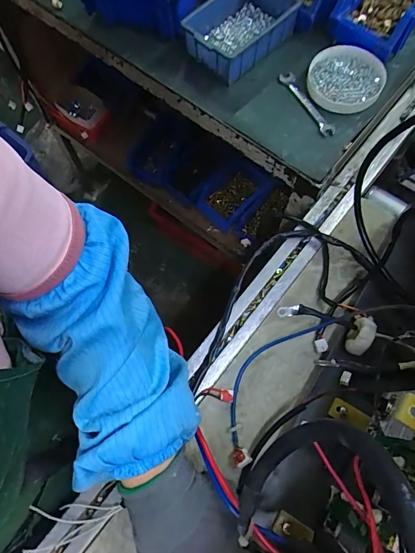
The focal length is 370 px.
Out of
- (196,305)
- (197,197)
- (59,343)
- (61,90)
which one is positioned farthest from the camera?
(196,305)

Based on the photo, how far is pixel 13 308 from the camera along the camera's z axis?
0.929ft

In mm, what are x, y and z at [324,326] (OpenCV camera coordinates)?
(133, 57, 424)

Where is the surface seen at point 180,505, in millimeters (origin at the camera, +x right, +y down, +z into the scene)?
(-22, 186, 304)

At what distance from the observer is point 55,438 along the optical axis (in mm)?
360

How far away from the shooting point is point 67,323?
29.0 centimetres

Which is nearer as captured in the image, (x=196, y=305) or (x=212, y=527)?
(x=212, y=527)

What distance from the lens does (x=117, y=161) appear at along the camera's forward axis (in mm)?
989

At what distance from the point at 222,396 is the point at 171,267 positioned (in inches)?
33.72

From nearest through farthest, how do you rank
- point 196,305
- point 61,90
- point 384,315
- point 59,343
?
point 59,343
point 384,315
point 61,90
point 196,305

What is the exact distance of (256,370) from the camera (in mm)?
439

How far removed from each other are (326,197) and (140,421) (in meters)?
0.38

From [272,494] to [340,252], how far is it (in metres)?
0.29

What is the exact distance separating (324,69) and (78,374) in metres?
0.54

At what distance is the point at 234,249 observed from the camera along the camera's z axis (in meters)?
0.91

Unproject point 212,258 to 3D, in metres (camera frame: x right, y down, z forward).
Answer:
(0.014, -0.056, 1.169)

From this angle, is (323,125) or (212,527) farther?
(323,125)

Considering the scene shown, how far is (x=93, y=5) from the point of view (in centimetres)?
53.4

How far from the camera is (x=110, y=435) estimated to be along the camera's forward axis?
284 millimetres

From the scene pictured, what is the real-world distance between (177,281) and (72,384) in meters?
0.94

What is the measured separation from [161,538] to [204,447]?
0.08m

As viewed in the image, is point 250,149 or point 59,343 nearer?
point 59,343

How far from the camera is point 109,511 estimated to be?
38.7 cm
